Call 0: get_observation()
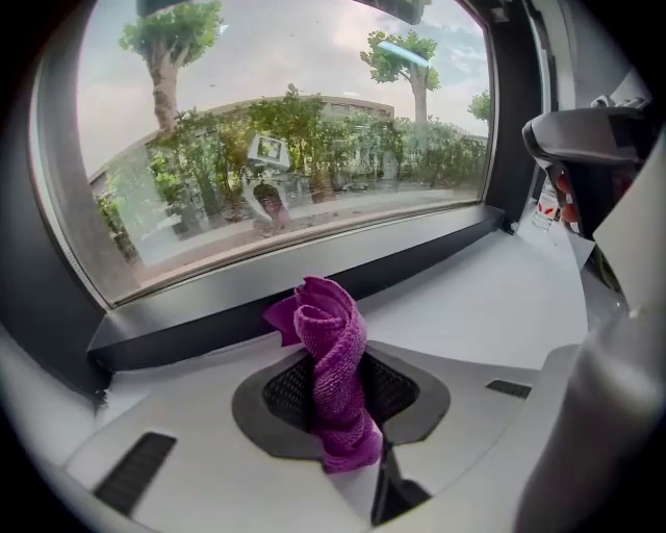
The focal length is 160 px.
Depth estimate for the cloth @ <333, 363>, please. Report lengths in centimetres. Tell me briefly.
The depth is 7.1 centimeters.
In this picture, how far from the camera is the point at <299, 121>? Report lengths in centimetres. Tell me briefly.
13.8 centimeters.
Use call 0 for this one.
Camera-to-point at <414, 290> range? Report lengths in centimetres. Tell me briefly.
I'd say 18.7 centimeters.
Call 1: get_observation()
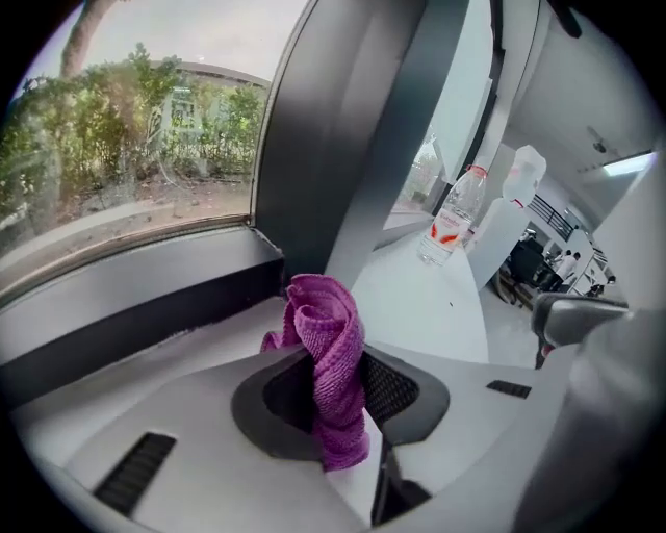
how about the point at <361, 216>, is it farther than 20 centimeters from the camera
no
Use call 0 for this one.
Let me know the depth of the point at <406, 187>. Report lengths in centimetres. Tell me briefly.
Estimated at 24.0 centimeters.
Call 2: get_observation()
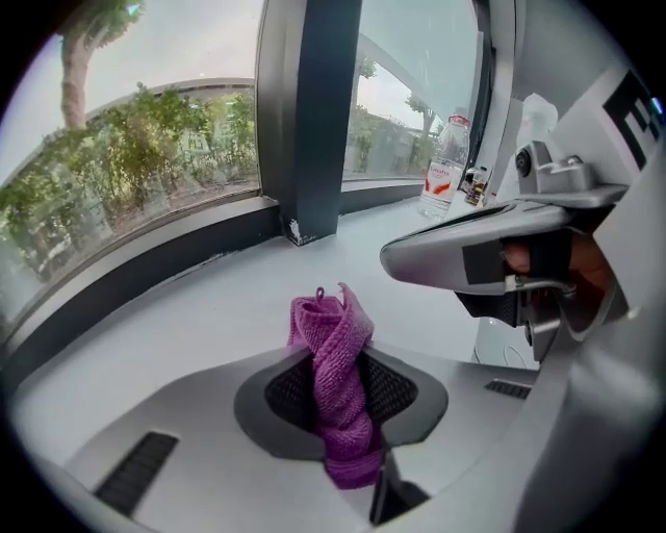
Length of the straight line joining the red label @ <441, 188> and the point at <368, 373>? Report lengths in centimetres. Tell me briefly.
About 44.3 centimeters, straight-line.
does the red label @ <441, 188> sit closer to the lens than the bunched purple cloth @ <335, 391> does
no
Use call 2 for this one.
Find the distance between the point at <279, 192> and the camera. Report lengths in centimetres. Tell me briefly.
Depth: 19.6 centimeters.
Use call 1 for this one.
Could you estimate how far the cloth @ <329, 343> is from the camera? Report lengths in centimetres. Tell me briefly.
Looks like 7.7 centimeters.
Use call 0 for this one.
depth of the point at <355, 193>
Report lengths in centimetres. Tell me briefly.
Somewhere near 21.1 centimeters.
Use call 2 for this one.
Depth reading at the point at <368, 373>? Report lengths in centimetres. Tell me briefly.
Depth: 8.4 centimeters.
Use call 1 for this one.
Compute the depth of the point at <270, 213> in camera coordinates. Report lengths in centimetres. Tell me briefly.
Maybe 13.9 centimeters.
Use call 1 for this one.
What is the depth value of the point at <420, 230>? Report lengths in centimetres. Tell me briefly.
Looks like 68.8 centimeters.
